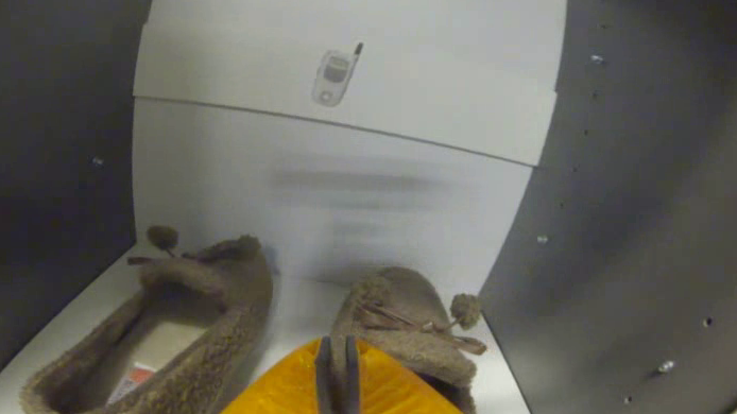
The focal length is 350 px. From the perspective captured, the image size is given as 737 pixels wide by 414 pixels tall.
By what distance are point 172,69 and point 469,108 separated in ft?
0.784

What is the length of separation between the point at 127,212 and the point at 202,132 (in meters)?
0.115

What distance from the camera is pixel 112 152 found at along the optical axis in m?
0.220

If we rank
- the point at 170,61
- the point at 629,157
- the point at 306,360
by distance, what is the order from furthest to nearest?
the point at 170,61, the point at 629,157, the point at 306,360

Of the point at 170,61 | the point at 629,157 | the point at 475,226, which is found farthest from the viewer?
the point at 475,226

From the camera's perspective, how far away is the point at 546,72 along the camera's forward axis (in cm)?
24.4

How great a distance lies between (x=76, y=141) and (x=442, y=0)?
0.294m

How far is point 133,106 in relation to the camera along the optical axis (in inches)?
9.14

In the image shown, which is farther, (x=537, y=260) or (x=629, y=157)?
(x=537, y=260)

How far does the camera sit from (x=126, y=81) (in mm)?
212

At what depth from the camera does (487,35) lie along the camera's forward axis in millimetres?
233

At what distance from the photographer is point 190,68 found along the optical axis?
0.745ft

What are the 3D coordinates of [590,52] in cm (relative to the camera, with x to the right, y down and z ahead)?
(16.9, -13.0, 19.6)

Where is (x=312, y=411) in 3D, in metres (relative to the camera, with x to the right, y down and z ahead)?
(-0.015, 0.069, 0.084)

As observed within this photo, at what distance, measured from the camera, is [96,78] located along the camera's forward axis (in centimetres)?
17.2

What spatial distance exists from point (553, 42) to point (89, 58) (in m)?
0.357

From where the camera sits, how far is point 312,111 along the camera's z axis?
250 millimetres

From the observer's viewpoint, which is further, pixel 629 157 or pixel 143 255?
pixel 143 255

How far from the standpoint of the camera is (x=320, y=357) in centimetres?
12.1

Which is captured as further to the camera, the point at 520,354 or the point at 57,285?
the point at 520,354

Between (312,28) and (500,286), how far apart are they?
289mm

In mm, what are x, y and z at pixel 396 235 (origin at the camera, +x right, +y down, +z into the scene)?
(24, 27, 294)

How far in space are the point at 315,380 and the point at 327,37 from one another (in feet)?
0.807
